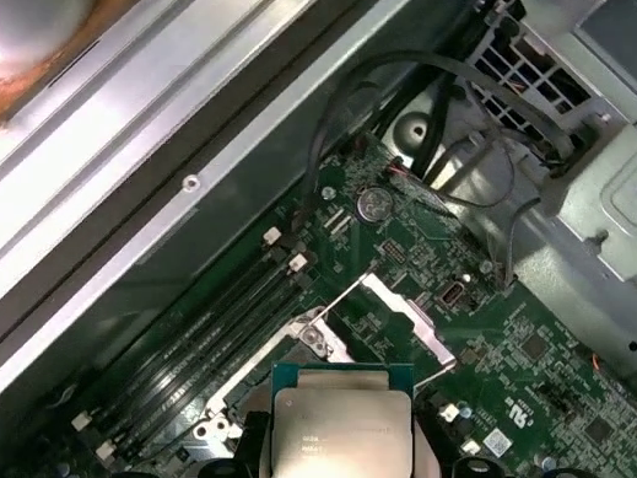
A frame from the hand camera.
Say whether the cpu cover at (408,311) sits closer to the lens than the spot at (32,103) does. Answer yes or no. yes
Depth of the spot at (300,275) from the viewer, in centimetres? 27.8 cm
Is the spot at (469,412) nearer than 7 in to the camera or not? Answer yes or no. no
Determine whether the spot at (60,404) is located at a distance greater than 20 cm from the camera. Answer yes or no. yes
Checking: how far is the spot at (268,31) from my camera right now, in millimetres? 312 mm
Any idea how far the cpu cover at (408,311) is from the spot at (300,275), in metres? 0.074 m
